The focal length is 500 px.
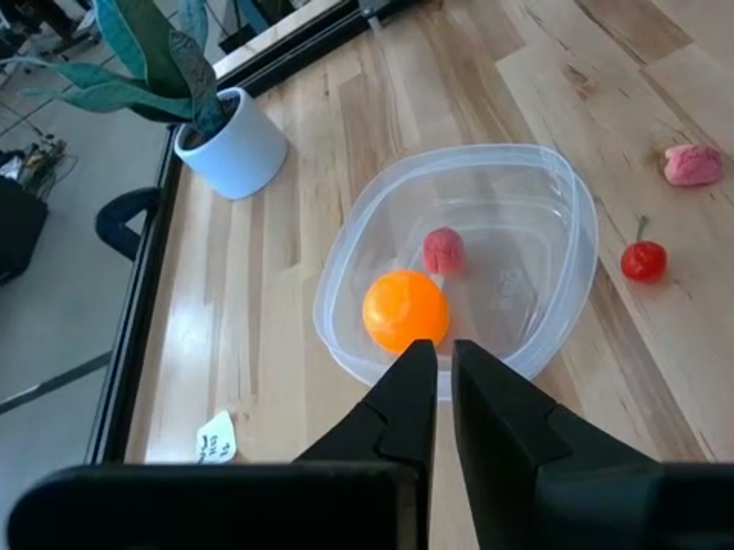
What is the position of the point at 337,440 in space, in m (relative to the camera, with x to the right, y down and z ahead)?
(-0.004, 0.021, 0.064)

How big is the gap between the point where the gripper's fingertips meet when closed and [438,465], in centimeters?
18.6

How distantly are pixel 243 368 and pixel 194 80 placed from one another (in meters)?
0.26

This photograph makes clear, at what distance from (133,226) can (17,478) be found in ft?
6.52

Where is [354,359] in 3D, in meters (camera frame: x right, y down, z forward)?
(-0.008, 0.058, 0.340)

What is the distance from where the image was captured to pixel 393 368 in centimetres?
8.8

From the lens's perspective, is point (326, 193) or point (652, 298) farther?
point (326, 193)

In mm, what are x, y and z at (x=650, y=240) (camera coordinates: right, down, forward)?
(166, -20, 277)

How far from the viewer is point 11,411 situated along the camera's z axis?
234.6cm

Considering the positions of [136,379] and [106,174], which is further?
[106,174]

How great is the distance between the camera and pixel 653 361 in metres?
0.24

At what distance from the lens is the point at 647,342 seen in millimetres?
248

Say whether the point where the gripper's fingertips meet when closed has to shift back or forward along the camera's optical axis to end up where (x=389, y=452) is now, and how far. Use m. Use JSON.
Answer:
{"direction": "back", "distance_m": 0.048}

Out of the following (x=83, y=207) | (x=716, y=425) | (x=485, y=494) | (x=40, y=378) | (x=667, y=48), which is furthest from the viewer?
(x=83, y=207)

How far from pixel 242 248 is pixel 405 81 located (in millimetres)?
235

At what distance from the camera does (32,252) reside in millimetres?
3240

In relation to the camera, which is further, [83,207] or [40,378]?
[83,207]

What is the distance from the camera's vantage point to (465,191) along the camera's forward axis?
37.7cm

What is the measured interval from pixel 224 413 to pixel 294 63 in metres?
0.46

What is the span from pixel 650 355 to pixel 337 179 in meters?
0.32

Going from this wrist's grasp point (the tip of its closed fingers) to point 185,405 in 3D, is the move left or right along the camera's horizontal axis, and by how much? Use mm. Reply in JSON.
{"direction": "left", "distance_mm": 164}

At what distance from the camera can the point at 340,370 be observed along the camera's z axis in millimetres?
348

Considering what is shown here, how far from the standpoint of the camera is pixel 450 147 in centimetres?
41.4

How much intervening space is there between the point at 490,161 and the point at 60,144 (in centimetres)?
441.7

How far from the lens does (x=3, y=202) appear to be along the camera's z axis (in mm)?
3247

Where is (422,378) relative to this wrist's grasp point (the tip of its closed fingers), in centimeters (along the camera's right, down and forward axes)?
(-0.9, -0.3, -2.5)

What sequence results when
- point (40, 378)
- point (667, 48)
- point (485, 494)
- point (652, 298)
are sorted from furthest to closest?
point (40, 378), point (667, 48), point (652, 298), point (485, 494)
